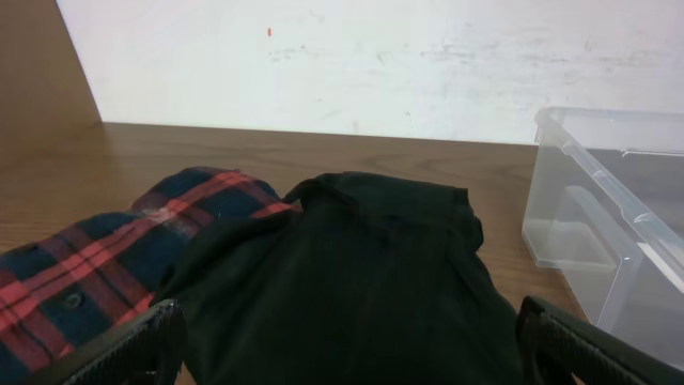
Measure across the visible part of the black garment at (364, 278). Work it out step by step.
Real span ~ 25.4 cm
Edges: (165, 278), (488, 278)
Span in the image = 488 - 165 = 323 px
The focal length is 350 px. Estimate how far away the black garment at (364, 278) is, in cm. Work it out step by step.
Distance from the camera = focal length * real span / span in the image = 350 * 25.4 / 323 = 27.5 cm
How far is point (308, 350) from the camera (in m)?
0.225
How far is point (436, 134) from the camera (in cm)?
59.5
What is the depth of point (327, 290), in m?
0.261
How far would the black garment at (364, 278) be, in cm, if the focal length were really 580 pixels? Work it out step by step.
Distance from the camera = focal length * real span / span in the image = 580 * 25.4 / 323 = 45.6 cm
